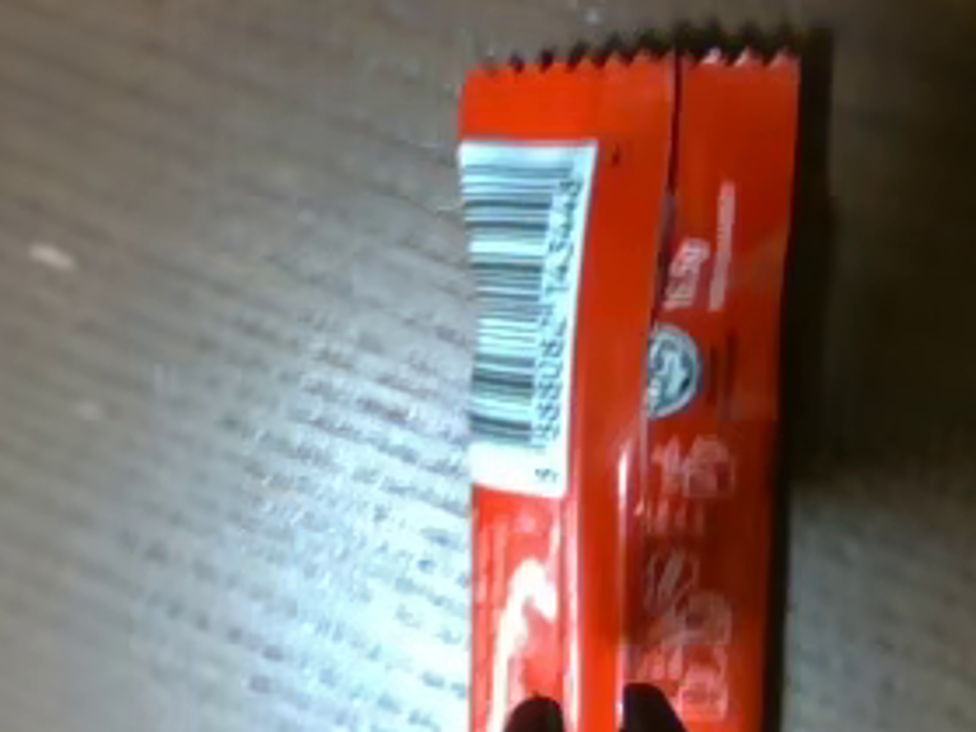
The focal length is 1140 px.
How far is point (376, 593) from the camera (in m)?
0.129
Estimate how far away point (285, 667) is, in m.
0.134
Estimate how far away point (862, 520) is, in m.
0.115
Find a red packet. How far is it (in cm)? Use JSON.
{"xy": [627, 152], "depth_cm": 10.4}
